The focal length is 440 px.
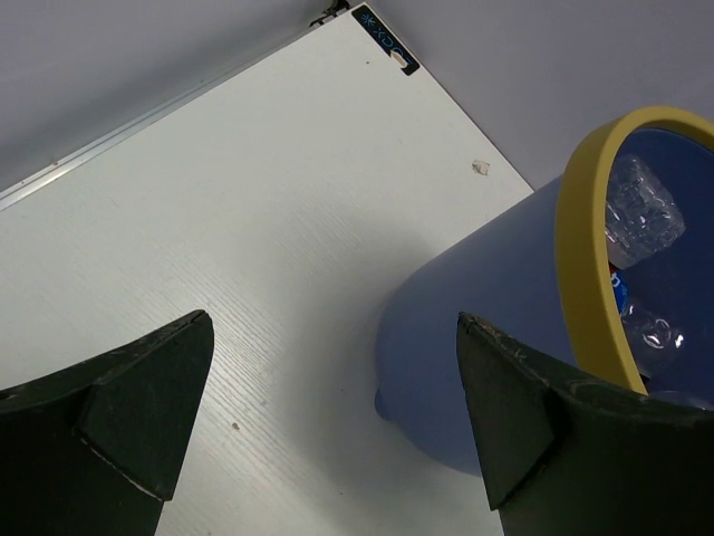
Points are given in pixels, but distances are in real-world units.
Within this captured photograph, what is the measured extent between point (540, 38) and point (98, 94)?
18.19 inches

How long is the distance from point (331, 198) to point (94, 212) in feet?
0.734

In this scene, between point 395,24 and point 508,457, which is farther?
point 395,24

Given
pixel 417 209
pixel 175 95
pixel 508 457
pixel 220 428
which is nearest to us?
pixel 508 457

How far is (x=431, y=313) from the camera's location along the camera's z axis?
32.7 centimetres

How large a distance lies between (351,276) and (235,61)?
0.291 m

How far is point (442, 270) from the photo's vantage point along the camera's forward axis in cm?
33.9

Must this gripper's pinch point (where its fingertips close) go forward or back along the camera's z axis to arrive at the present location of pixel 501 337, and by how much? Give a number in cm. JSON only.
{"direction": "back", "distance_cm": 3.3}

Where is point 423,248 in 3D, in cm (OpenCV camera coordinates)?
(8.5, -2.7, 50.0)

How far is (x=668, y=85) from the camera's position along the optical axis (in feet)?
1.463

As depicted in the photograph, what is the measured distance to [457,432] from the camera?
31.1 centimetres

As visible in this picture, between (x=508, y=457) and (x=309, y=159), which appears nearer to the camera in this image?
(x=508, y=457)

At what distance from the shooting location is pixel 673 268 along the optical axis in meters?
0.347

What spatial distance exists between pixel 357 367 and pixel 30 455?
36.9 centimetres

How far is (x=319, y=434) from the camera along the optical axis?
1.281ft

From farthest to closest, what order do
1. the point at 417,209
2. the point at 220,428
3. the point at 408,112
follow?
1. the point at 408,112
2. the point at 417,209
3. the point at 220,428

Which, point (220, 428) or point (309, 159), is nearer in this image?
point (220, 428)

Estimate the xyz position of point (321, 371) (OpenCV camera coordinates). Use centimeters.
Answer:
(-2.5, 9.2, 40.8)

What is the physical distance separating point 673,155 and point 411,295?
0.689 feet

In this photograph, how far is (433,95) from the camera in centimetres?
58.4

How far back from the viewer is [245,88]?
18.30 inches

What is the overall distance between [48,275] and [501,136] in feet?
1.776

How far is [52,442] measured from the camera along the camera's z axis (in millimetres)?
70

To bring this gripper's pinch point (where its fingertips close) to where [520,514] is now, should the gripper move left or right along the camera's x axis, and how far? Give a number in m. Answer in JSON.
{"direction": "right", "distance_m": 0.042}

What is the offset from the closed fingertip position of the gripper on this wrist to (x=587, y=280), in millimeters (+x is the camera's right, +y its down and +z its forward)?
(107, -13, 36)

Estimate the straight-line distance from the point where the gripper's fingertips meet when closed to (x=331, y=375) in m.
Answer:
0.274

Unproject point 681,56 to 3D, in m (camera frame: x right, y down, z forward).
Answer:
(0.327, -0.212, 0.426)
